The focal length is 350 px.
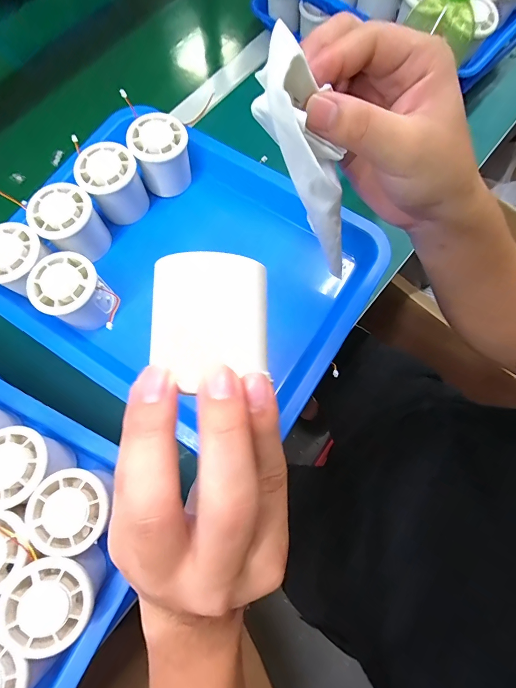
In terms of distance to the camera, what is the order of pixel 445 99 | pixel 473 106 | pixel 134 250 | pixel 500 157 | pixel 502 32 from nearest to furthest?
1. pixel 445 99
2. pixel 134 250
3. pixel 502 32
4. pixel 473 106
5. pixel 500 157

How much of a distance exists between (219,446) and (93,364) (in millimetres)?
232

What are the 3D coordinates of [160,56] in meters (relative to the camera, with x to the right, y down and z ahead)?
(-0.268, -0.794, 0.965)

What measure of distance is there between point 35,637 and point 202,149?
16.90 inches

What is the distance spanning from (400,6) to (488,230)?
0.365 meters

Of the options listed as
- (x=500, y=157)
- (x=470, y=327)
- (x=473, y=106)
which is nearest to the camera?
(x=470, y=327)

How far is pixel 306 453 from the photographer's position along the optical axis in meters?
1.079

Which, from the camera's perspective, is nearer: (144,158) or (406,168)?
(406,168)

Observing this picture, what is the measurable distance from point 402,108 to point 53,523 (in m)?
0.345

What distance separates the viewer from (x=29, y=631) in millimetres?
225

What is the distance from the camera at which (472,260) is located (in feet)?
0.829

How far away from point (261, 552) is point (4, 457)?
22.4cm

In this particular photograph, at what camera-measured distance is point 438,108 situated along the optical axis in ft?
0.592

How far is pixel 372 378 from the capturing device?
66.0 centimetres

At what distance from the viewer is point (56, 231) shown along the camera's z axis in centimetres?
31.1

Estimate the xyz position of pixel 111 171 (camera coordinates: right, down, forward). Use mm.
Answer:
(-137, -161, 327)

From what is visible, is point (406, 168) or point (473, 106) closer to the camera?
point (406, 168)

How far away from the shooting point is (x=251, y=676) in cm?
65.4

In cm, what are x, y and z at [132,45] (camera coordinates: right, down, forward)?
(-33.0, -78.8, 92.2)

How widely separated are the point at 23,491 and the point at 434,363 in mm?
797

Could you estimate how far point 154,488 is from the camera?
11.3 centimetres

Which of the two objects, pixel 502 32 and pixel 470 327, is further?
pixel 502 32

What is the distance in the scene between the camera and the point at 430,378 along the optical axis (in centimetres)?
58.3
